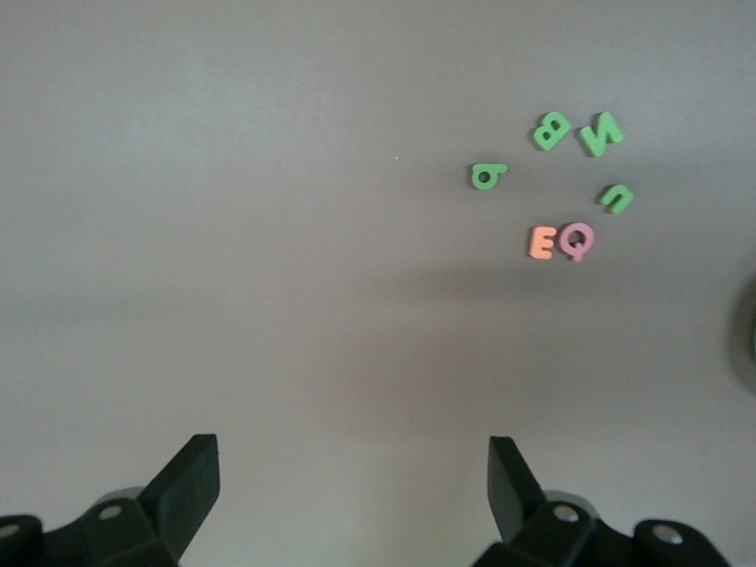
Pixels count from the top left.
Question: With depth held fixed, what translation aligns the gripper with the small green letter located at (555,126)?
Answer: right 6.8 inches, then up 7.5 inches

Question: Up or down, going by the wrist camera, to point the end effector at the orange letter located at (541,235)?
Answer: up

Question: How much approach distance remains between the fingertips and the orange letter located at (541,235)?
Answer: about 11.7 inches

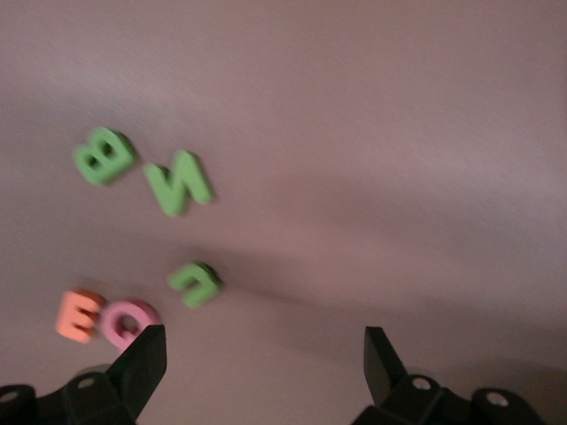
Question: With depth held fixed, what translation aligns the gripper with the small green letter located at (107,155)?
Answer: left 3.8 inches, then up 3.7 inches

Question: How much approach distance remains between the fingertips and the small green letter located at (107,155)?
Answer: about 1.9 inches

